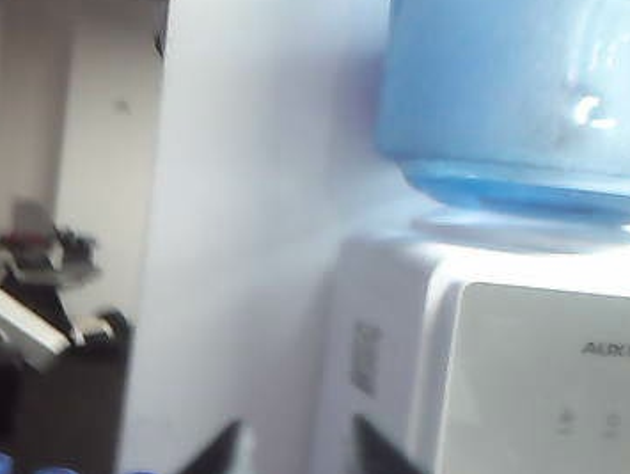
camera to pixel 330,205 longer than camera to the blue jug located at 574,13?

yes

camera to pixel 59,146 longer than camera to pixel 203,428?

yes

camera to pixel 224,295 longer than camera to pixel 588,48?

yes

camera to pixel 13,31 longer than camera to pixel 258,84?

yes

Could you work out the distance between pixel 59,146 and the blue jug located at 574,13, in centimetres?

471.6

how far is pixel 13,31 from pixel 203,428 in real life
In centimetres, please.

458.9

